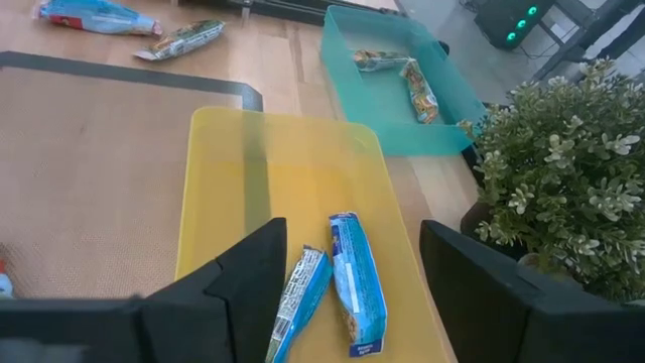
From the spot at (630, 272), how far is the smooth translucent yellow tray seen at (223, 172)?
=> I'd say 36.7 cm.
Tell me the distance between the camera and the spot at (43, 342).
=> Somewhere near 3.3 cm.
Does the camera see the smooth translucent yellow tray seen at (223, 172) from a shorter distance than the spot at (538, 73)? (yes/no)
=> Yes.
